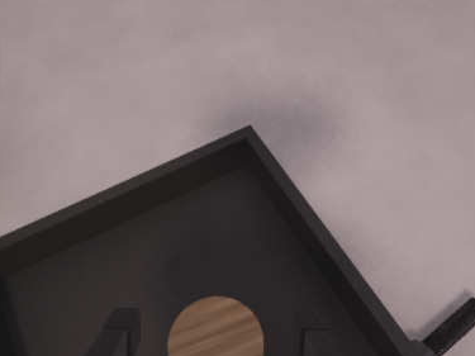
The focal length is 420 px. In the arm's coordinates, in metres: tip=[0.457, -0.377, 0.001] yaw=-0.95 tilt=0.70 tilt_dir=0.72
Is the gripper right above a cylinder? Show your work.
Cylinder: pixel (216, 350)
Going straight down, the gripper lands at: (219, 333)
Gap right in the picture ≈ -0.001 m
Gap up in the picture ≈ -0.007 m
Picture right, in the arm's axes = (cos(yaw), sin(yaw)) = (cos(-0.95), sin(-0.95)) = (0.582, -0.813)
Picture up, in the arm's axes = (-sin(yaw), cos(yaw)) = (0.813, 0.582)
Move = gap right × picture right + gap up × picture up = -0.001 × (0.582, -0.813) + (-0.007) × (0.813, 0.582) = (-0.006, -0.003) m
Target = tip + move = (0.457, -0.377) + (-0.006, -0.003) = (0.451, -0.380) m
Distance to move = √((-0.006)² + (-0.003)²) = 0.007 m
Lined up (within 0.02 m)? 0.007 < 0.02, so yes
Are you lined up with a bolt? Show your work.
Bolt: pixel (451, 332)
Going straight down, the gripper lands at: (219, 333)
Gap right in the picture ≈ 0.119 m
Gap up in the picture ≈ 0.011 m
Picture right, in the arm's axes = (cos(yaw), sin(yaw)) = (cos(-0.95), sin(-0.95)) = (0.582, -0.813)
Picture up, in the arm's axes = (-sin(yaw), cos(yaw)) = (0.813, 0.582)
Move = gap right × picture right + gap up × picture up = 0.119 × (0.582, -0.813) + 0.011 × (0.813, 0.582) = (0.078, -0.090) m
Target = tip + move = (0.457, -0.377) + (0.078, -0.090) = (0.535, -0.467) m
Distance to move = √(0.078² + (-0.090)²) = 0.119 m
Lined up (within 0.02 m)? 0.119 ≥ 0.02, so no
